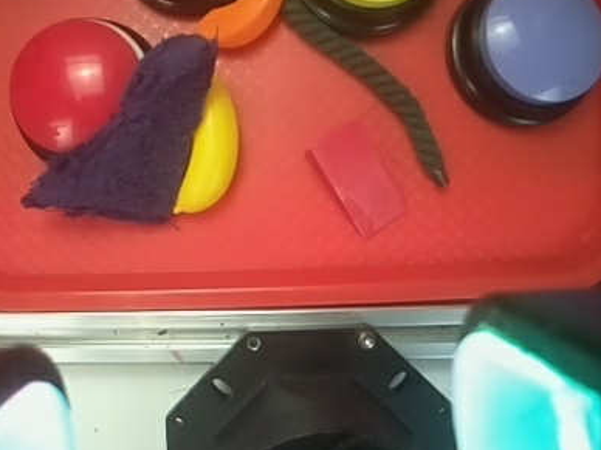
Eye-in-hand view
Guess how far pixel [127, 260] is from the lens. (Unit: meters) Return JSON.
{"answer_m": 0.285}

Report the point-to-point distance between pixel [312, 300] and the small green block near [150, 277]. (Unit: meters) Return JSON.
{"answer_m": null}

What's the depth to the purple cloth near [129, 146]? (Unit: meters) Return JSON.
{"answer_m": 0.243}

does the red tray near [262, 272] exceed 0.39 m in distance from the camera
Return JSON.
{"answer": false}

Check whether the distance from the camera to pixel [82, 353] exceeds 0.4 m. Return JSON.
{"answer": false}

Any red button in view? Return JSON.
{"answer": true}

